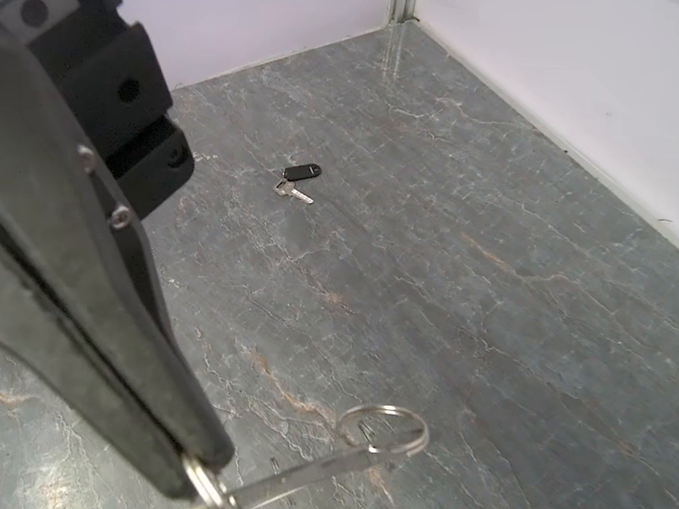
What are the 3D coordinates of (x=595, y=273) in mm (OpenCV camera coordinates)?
(258, 21, 528)

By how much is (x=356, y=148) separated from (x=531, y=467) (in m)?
0.39

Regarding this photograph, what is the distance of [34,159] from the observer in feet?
0.24

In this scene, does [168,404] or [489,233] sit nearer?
[168,404]

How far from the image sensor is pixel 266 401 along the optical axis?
0.40m

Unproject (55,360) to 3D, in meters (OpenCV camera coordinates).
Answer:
(-0.048, 0.017, 0.070)

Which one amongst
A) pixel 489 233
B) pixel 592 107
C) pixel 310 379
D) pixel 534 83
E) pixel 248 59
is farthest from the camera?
pixel 248 59

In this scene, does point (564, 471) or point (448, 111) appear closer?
point (564, 471)

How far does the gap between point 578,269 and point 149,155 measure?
50.1cm

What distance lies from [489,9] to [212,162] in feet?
1.48

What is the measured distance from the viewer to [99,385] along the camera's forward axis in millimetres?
71

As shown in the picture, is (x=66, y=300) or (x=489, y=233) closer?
(x=66, y=300)

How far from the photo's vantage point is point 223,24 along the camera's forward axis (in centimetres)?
72.3

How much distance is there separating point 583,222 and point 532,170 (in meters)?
0.09

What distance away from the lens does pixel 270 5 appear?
74.4cm

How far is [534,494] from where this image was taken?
1.259ft

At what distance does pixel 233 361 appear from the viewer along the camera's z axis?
42.5 cm

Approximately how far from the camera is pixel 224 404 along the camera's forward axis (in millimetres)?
398

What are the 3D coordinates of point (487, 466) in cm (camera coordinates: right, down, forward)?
(11.8, 16.5, 39.3)

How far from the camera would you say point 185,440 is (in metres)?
0.07

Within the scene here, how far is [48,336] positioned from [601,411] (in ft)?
1.53

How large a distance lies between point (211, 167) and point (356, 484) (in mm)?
393

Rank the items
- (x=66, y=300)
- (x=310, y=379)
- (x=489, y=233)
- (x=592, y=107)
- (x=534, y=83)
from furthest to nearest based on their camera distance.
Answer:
(x=534, y=83) > (x=592, y=107) > (x=489, y=233) > (x=310, y=379) > (x=66, y=300)
